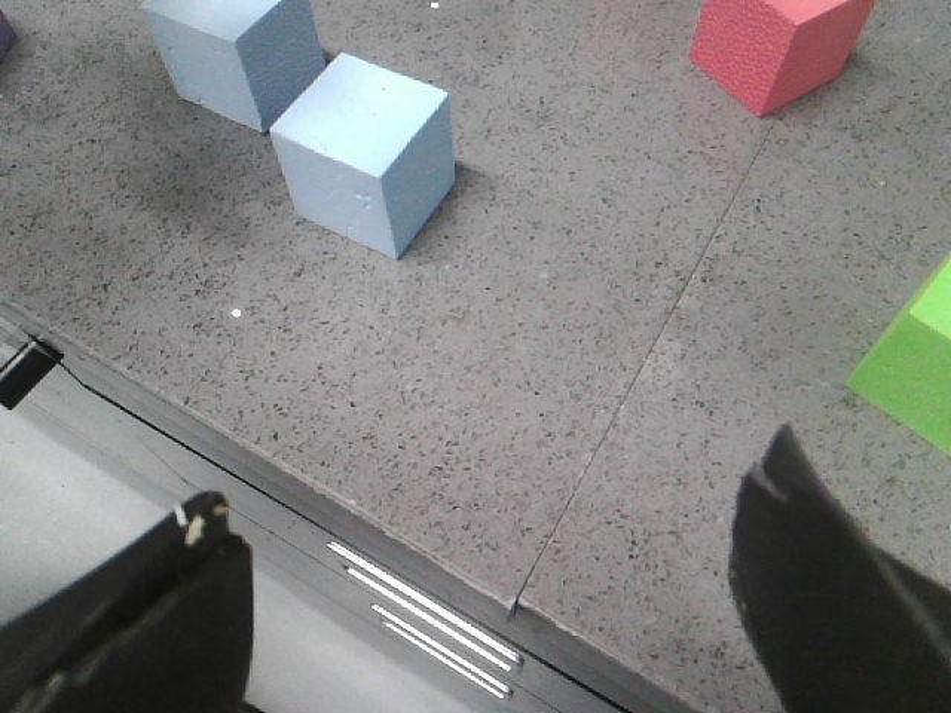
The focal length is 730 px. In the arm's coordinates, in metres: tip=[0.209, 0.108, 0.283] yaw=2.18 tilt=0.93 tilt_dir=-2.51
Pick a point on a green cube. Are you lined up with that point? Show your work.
Green cube: at (902, 375)
Where the gripper would land if it went straight down: (502, 692)
Offset right in the picture ~ 0.163 m
Offset up in the picture ~ 0.109 m
Picture right, in the arm's axes = (cos(yaw), sin(yaw)) = (cos(2.18), sin(2.18)) = (-0.572, 0.820)
Picture up, in the arm's axes = (-sin(yaw), cos(yaw)) = (-0.820, -0.572)
Move = offset right * picture right + offset up * picture up = 0.163 * (-0.572, 0.820) + 0.109 * (-0.820, -0.572) = (-0.183, 0.071) m
Target = tip + move = (0.209, 0.108) + (-0.183, 0.071) = (0.026, 0.179) m
Length of the move = sqrt((-0.183)**2 + 0.071**2) = 0.196 m
Lined up (within 0.02 m)? 0.196 >= 0.02, so no
